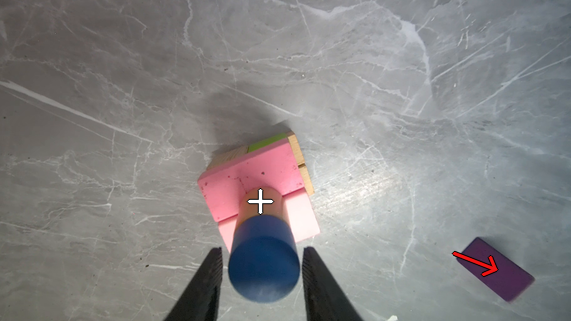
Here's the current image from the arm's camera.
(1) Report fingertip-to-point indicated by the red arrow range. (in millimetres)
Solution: 242
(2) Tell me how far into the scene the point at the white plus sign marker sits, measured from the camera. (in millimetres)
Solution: 110
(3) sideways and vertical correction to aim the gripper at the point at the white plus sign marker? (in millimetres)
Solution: 0 to the left, 12 up
